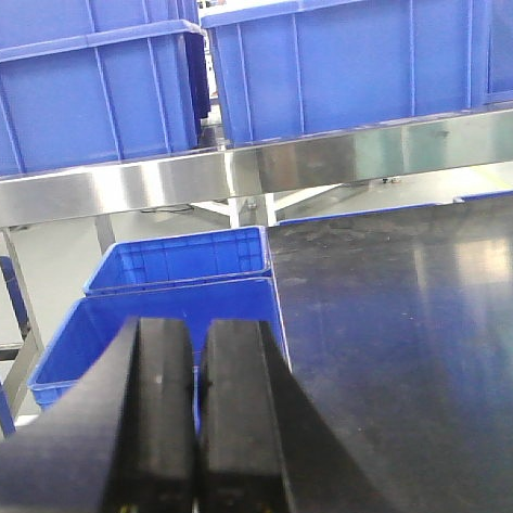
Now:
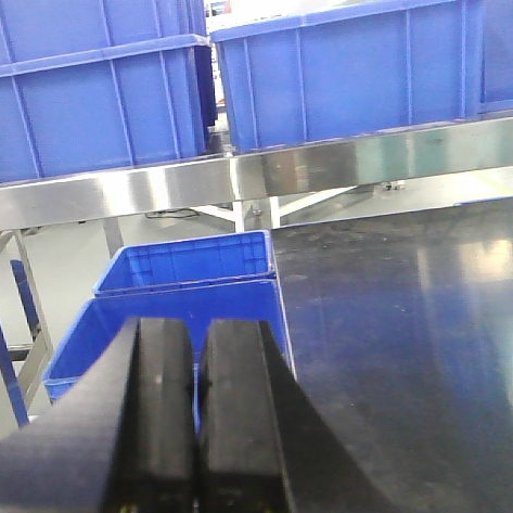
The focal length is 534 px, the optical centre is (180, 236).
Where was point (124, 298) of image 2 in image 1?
[115, 297]
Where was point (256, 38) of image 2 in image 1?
[250, 24]
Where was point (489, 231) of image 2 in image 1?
[498, 229]
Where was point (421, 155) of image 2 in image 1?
[425, 148]
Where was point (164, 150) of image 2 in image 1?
[153, 143]
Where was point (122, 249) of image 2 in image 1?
[113, 246]
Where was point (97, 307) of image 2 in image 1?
[87, 307]
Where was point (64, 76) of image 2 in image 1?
[46, 65]
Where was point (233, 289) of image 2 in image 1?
[228, 287]
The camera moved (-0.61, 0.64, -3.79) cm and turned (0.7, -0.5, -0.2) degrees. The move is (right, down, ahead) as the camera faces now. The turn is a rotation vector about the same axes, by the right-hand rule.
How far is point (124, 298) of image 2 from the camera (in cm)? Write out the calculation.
Match in image 1: (115, 297)
Lens distortion: small
With the camera's turn undone = (115, 297) rotated by (-0.7, 0.5, 0.2) degrees = (119, 303)
Disparity in x = 119 - 124 = -5 px, too small to triangulate
Depth by eye: about 116.1 cm
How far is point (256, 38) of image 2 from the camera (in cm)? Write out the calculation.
Match in image 1: (250, 24)
Lens distortion: small
With the camera's turn undone = (250, 24) rotated by (-0.7, 0.5, 0.2) degrees = (255, 32)
Disparity in y = 32 - 38 = -6 px, too small to triangulate
Depth by eye: about 67.6 cm
